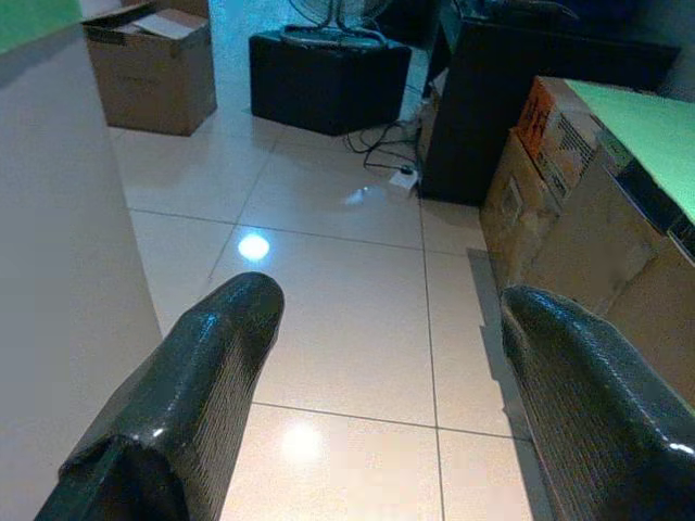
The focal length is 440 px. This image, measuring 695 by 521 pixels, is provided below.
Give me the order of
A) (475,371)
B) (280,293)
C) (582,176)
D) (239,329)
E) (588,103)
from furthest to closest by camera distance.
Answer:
(475,371) → (582,176) → (588,103) → (280,293) → (239,329)

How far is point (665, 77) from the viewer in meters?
1.103

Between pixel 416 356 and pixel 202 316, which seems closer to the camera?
pixel 202 316

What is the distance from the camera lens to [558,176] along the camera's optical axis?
887mm

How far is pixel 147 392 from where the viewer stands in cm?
6.2

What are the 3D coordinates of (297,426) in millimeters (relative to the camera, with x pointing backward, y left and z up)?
(-806, 99, -301)

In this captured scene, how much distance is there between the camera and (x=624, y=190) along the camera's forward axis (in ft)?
1.806

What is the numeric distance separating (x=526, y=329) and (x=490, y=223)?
122.9cm

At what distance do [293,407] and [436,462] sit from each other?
0.909ft

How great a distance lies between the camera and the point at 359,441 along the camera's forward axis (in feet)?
2.623

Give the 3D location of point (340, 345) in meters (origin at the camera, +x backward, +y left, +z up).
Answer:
(-0.942, 0.023, -0.180)

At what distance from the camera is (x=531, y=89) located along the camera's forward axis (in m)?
1.114

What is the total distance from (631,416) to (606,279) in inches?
26.84

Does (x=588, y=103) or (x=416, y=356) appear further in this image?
(x=416, y=356)

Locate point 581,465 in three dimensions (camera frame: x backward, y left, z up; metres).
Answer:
(-0.069, -0.036, -0.032)

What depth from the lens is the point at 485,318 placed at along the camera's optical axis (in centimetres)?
105.1

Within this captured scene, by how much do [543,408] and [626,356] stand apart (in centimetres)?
2.0

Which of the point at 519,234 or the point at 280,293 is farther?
the point at 519,234

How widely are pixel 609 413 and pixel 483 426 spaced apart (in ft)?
2.840

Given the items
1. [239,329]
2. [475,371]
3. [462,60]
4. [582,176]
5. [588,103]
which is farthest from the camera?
[462,60]

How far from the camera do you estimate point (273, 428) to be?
0.798 metres

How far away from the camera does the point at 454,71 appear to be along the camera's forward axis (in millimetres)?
1126

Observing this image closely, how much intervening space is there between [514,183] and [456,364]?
0.490 meters
